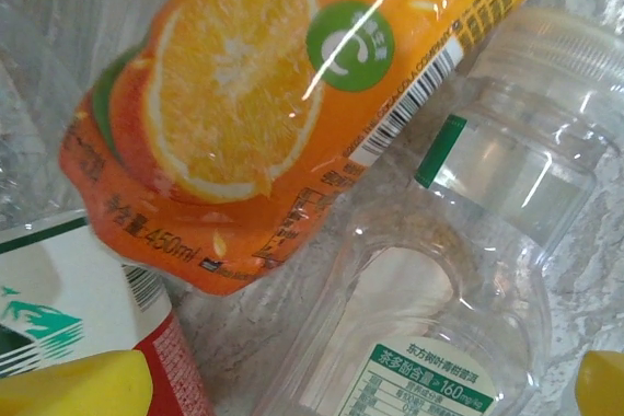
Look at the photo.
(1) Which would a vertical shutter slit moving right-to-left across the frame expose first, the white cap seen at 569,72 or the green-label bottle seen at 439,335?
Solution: the white cap
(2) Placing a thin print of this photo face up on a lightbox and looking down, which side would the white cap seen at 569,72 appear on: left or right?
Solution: right
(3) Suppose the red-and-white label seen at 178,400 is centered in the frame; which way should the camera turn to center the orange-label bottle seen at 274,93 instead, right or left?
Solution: right
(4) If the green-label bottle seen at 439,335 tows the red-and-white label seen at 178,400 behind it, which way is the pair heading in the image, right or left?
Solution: right
